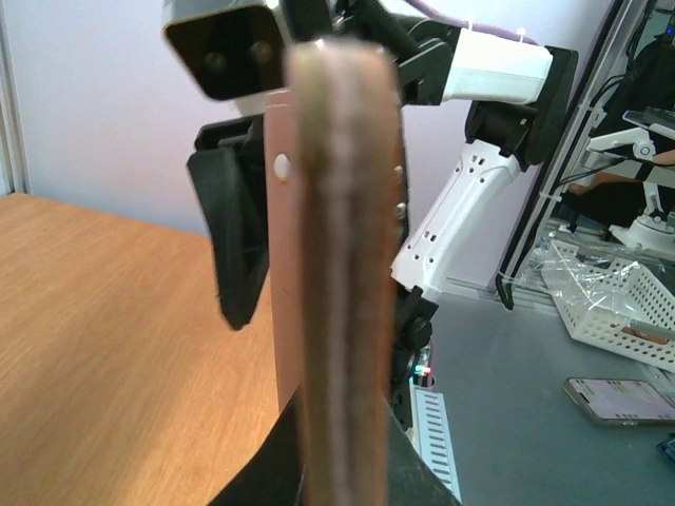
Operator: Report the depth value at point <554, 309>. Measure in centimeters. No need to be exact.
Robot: Maybe 83 cm.
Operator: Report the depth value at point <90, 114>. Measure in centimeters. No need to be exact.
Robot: Maybe 76 cm.
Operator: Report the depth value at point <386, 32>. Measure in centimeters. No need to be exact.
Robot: Maybe 25 cm.
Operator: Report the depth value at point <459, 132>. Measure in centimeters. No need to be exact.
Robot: Maybe 72 cm.
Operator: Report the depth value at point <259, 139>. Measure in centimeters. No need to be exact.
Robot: Maybe 19 cm.
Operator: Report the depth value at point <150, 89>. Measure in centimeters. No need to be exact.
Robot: Maybe 73 cm.
